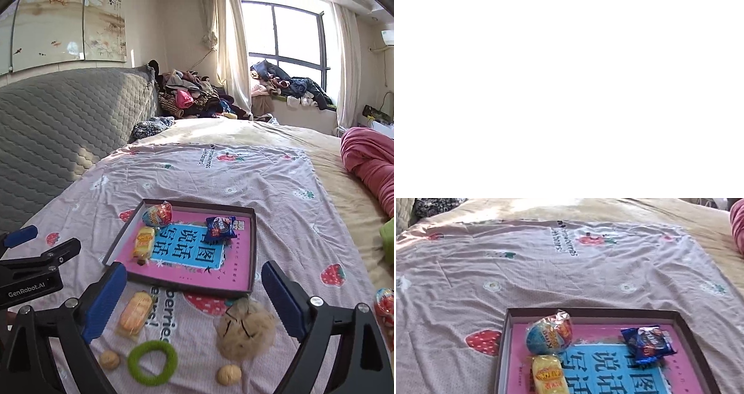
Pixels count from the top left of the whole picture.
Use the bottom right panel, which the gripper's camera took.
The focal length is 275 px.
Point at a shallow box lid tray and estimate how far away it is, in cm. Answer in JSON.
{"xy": [503, 358], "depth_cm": 38.1}
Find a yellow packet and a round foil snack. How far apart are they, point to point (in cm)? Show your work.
Yellow packet: pixel (548, 383), depth ~ 33.8 cm
Round foil snack: pixel (549, 332), depth ~ 37.7 cm
Gap across the image ~ 6.4 cm
Depth gap = 37.7 - 33.8 = 3.9 cm
Straight-line distance = sqrt(gap across the image**2 + depth gap**2) = sqrt(6.4**2 + 3.9**2) = 7.5 cm
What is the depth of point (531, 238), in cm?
72.1
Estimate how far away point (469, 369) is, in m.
0.388
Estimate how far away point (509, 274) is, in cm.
56.7
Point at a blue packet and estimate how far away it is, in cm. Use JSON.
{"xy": [648, 344], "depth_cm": 38.6}
